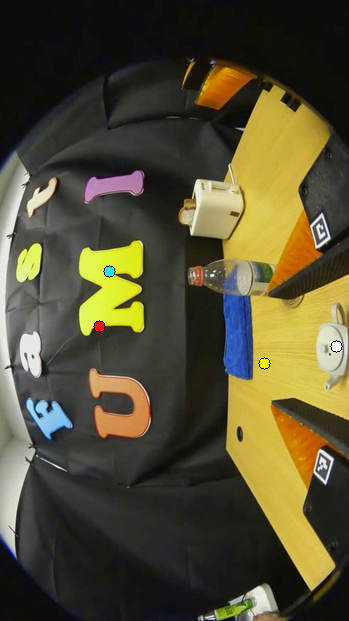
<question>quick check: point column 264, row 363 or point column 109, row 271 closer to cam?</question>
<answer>point column 264, row 363</answer>
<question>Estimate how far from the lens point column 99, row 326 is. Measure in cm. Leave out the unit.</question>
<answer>71.0</answer>
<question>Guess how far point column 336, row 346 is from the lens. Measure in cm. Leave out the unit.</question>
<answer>13.1</answer>
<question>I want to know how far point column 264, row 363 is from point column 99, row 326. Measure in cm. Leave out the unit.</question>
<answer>64.2</answer>
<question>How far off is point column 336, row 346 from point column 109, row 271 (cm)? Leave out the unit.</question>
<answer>75.7</answer>
